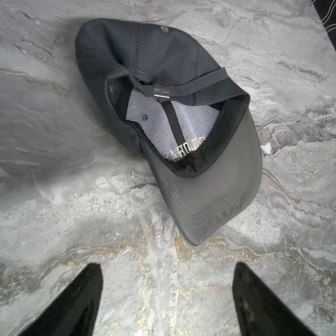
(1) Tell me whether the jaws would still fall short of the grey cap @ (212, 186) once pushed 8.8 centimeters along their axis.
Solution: yes
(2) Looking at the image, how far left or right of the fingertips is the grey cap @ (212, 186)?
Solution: right 0.055 meters
